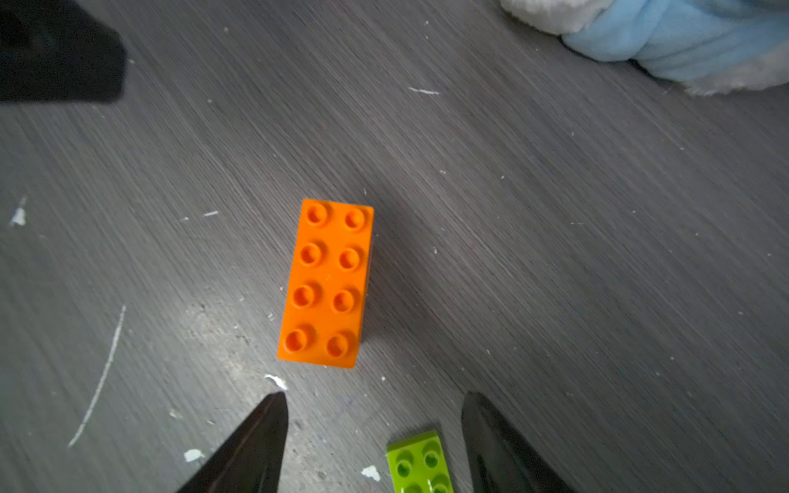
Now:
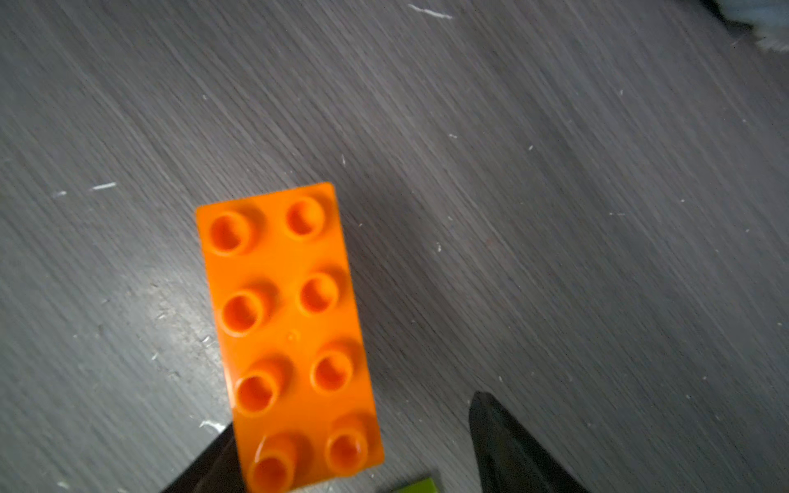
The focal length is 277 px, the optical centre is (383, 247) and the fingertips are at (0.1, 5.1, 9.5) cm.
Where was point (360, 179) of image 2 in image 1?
[377, 204]
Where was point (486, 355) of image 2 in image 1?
[475, 332]
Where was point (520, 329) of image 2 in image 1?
[502, 312]
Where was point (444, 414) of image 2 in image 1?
[442, 377]
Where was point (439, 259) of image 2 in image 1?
[435, 258]
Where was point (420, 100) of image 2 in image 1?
[418, 148]
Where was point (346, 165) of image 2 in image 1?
[366, 195]
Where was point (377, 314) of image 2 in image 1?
[389, 299]
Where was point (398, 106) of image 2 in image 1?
[402, 153]
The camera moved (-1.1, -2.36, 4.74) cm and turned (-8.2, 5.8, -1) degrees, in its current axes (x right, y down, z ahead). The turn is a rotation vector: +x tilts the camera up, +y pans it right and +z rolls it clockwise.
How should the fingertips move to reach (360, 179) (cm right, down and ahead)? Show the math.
Match in image 1: (377, 204)
Lens distortion: small
With the camera's turn undone = (377, 204) rotated by (8.2, -5.8, 1) degrees = (349, 161)
Parallax in y = 161 - 179 = -18 px
Pixels from centre = 161 - 247 = -86 px
Depth = (focal length × move down - pixels from centre × move ahead) / parallax = (277 × (-2.36) - (-86) × 4.74) / (-18) = (-653.72 - (-407.64)) / (-18) = -246.08 / (-18) = 13.7 cm
Right of the camera ≈ -1.1 cm
Down from the camera ≈ -3.2 cm
Offset = (right, down, depth) - fingertips = (-1.1, -3.2, 13.7) - (0.1, 5.1, 9.5) = (-1.2, -8.3, 4.2) cm
Would closing now pinch that exact spot? no
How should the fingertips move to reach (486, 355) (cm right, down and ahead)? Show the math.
Match in image 1: (475, 332)
Lens distortion: small
With the camera's turn undone = (475, 332) rotated by (8.2, -5.8, 1) degrees = (441, 290)
Parallax in y = 290 - 355 = -65 px
Pixels from centre = 290 - 247 = 43 px
Depth = (focal length × move down - pixels from centre × move ahead) / parallax = (277 × (-2.36) - 43 × 4.74) / (-65) = (-653.72 - 203.82) / (-65) = -857.54 / (-65) = 13.2 cm
Right of the camera ≈ 4.9 cm
Down from the camera ≈ 4.8 cm
Offset = (right, down, depth) - fingertips = (4.9, 4.8, 13.2) - (0.1, 5.1, 9.5) = (4.8, -0.3, 3.7) cm
Would closing now pinch that exact spot? no
